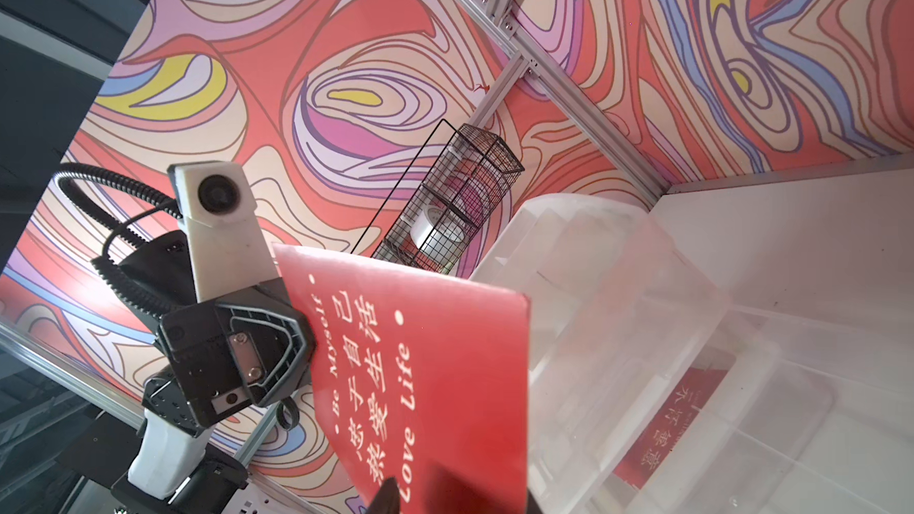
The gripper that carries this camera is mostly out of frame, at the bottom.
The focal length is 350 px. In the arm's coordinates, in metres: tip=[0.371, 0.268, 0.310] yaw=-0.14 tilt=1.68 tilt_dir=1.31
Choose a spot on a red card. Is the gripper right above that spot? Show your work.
Red card: at (420, 360)
Spot straight below the gripper: (455, 493)
Gap right in the picture ≈ 0.021 m, after correcting for the viewing angle (in raw pixels, the point is left of the landing spot)
Gap up in the picture ≈ 0.004 m
Picture right, in the arm's axes = (cos(yaw), sin(yaw)) = (cos(-0.14), sin(-0.14)) = (0.990, -0.140)
Picture up, in the arm's axes = (-sin(yaw), cos(yaw)) = (0.140, 0.990)
Move = gap right × picture right + gap up × picture up = 0.021 × (0.990, -0.140) + 0.004 × (0.140, 0.990) = (0.021, 0.001) m
Goal = tip + move = (0.371, 0.268) + (0.021, 0.001) = (0.392, 0.269) m
Distance to move = √(0.021² + 0.001²) = 0.021 m
Lined up (within 0.02 m)? 0.021 ≥ 0.02, so no
